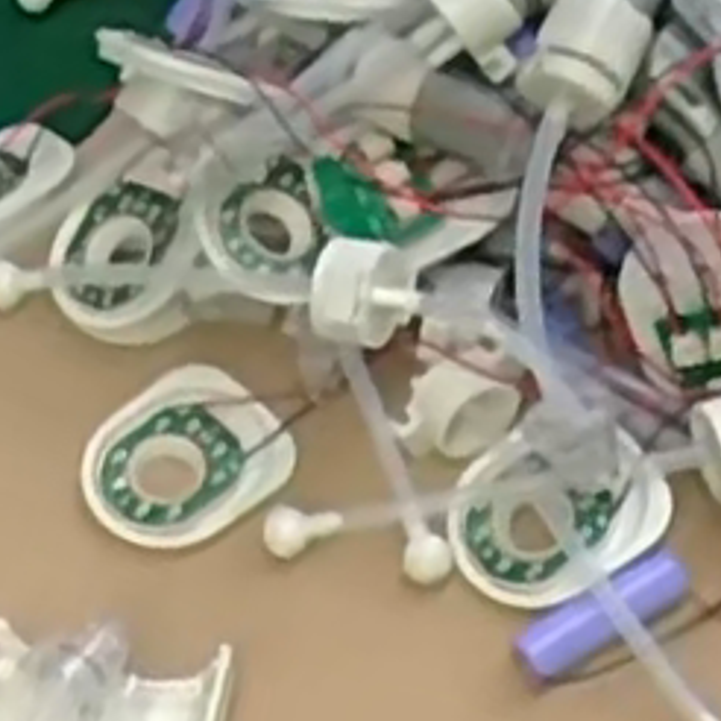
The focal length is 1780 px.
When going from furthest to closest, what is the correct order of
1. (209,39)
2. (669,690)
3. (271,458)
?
1. (209,39)
2. (271,458)
3. (669,690)

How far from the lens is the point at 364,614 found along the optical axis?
483 mm

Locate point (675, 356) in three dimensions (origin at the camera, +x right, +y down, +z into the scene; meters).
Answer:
(0.086, -0.002, 0.491)

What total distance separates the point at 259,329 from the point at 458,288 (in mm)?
59

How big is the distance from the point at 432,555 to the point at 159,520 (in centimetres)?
7.6

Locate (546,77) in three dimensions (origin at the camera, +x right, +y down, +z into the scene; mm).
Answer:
(47, -71, 446)

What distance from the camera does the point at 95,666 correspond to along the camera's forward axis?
0.43 meters

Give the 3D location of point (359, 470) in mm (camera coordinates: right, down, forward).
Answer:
(-1, 31, 516)

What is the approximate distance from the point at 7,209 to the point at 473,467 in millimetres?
168

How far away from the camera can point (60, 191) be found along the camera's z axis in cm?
54.4

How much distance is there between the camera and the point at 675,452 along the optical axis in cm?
47.8

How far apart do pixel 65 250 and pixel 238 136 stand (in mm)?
87

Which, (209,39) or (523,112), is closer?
(523,112)

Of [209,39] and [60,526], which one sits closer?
[60,526]

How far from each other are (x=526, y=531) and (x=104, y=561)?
0.380 feet

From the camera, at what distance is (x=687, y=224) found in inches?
18.43

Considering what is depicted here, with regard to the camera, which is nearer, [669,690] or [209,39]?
[669,690]

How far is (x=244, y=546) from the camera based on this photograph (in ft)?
1.62

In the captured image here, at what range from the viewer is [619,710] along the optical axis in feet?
1.53

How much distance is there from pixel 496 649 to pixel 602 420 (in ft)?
0.22

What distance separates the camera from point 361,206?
1.624 feet

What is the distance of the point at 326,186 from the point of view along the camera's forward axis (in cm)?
49.7

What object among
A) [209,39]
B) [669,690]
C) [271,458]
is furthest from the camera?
[209,39]
